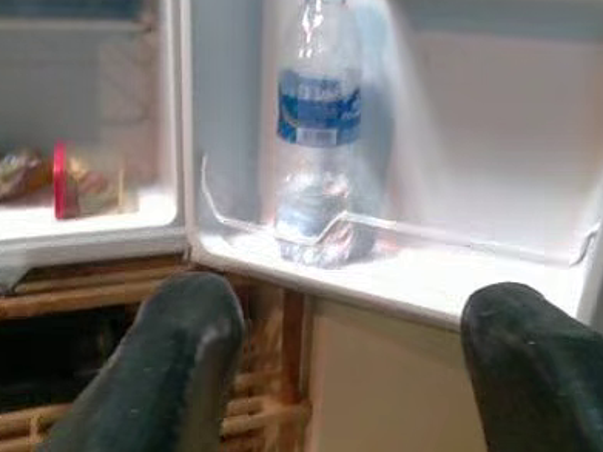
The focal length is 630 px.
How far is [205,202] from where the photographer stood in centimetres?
49.4

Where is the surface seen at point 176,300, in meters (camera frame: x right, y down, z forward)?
(-0.018, 0.010, 0.088)

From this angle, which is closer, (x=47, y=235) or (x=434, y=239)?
(x=434, y=239)

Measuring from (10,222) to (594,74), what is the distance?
53.3 cm

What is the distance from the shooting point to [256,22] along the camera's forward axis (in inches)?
18.89

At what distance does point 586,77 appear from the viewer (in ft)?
1.250

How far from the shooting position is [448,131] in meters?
0.446

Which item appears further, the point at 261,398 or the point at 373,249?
the point at 261,398

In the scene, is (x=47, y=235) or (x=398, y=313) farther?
(x=47, y=235)

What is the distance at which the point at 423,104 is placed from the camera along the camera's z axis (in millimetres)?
450

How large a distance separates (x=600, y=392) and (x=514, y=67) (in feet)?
1.236

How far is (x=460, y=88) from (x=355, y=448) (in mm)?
476

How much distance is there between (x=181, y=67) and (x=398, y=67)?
0.510 feet

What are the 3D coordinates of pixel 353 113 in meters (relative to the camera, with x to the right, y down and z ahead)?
(0.035, -0.076, 0.427)

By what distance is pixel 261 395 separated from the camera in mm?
747

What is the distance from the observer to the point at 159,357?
71 millimetres

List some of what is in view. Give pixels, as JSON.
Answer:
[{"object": "water bottle", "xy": [316, 121]}]

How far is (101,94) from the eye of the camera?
0.752m
